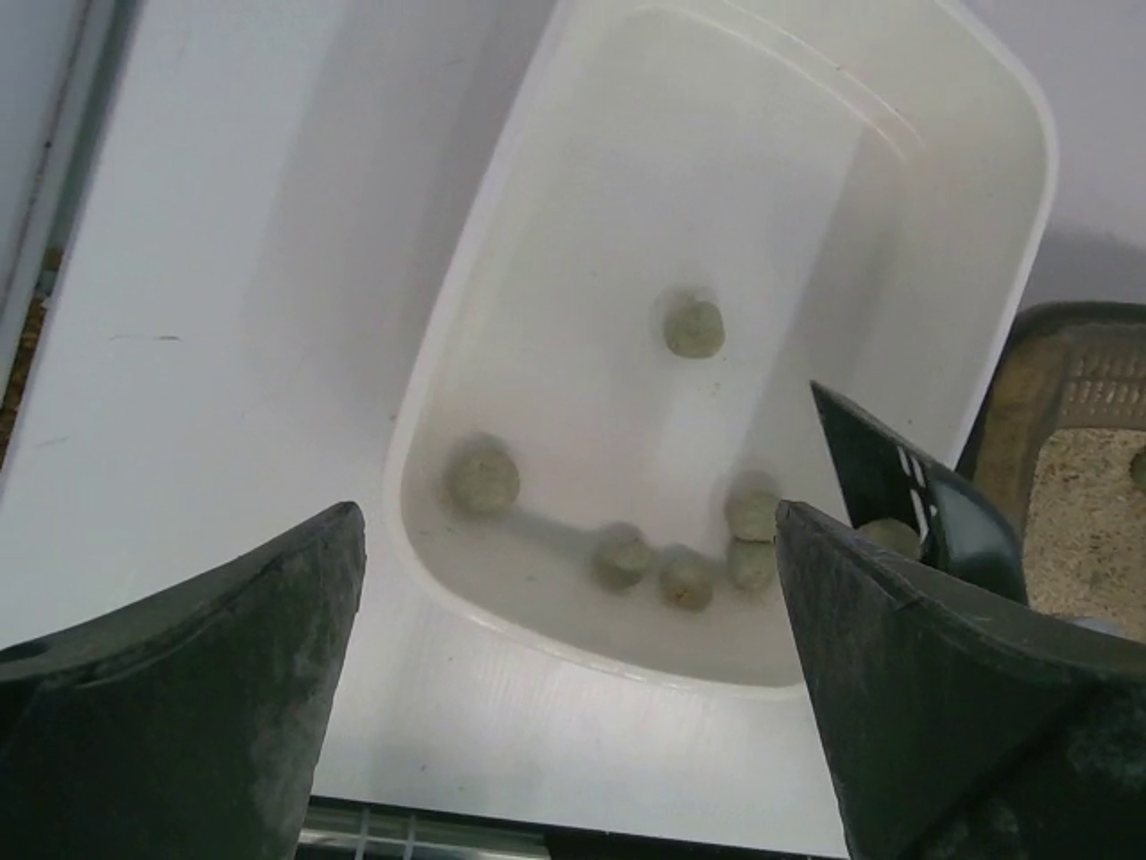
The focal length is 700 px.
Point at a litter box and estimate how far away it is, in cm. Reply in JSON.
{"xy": [821, 169], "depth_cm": 40.8}
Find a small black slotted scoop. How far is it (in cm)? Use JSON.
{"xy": [889, 482], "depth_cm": 23.9}
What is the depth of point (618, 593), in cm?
39.9
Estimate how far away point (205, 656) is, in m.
0.09
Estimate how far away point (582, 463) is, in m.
0.39
